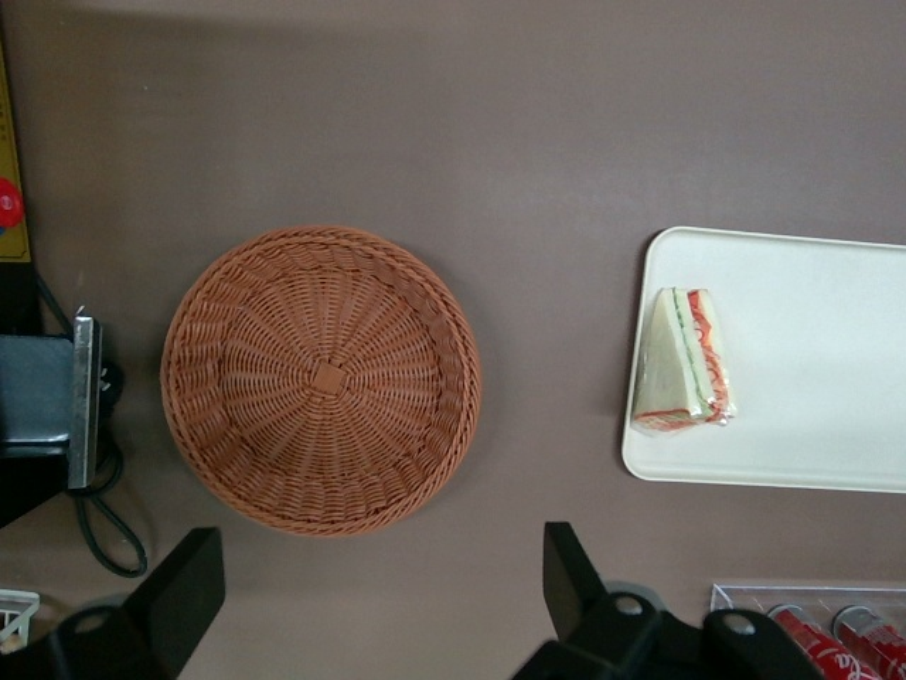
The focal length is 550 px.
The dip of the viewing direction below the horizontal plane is 82 degrees.
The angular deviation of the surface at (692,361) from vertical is 44 degrees.
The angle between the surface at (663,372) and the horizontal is 85 degrees.
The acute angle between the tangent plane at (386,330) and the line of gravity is 88 degrees.
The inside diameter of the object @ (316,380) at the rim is 27.4 cm.
